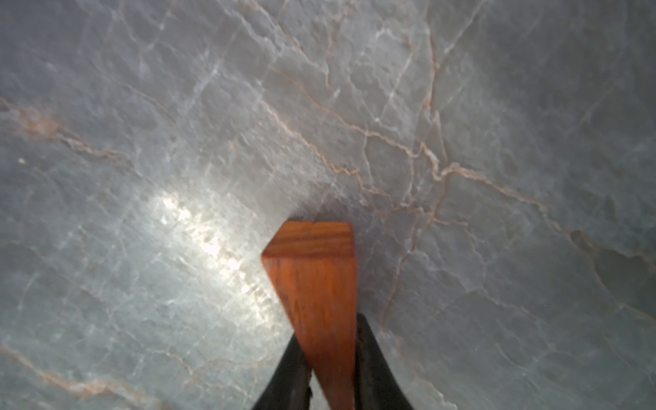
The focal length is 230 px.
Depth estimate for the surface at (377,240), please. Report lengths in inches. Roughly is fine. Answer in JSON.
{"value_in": 3}
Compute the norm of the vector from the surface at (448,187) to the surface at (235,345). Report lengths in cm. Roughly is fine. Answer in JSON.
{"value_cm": 10}
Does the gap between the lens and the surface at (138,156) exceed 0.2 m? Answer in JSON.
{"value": false}
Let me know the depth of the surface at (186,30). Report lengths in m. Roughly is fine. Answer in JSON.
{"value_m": 0.08}
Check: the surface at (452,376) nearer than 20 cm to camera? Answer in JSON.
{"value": true}
